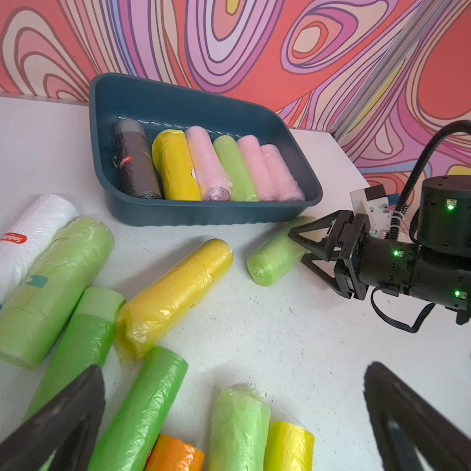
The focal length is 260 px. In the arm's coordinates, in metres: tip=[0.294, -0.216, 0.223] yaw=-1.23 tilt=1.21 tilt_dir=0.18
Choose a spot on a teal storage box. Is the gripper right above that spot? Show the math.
Teal storage box: pixel (199, 216)
Where the gripper would land: (148, 432)
Gap right in the picture: about 0.021 m
Gap up in the picture: about 0.221 m
Picture right, in the arm's axes = (cos(yaw), sin(yaw)) = (cos(-1.23), sin(-1.23)) = (0.334, -0.942)
Picture up, in the arm's axes = (-sin(yaw), cos(yaw)) = (0.942, 0.334)
Move = gap right * picture right + gap up * picture up = 0.021 * (0.334, -0.942) + 0.221 * (0.942, 0.334) = (0.215, 0.054) m
New position = tip + move = (0.294, -0.216) + (0.215, 0.054) = (0.509, -0.162) m
Length of the move = sqrt(0.215^2 + 0.054^2) = 0.222 m
Lined up (within 0.02 m)? 0.222 >= 0.02, so no
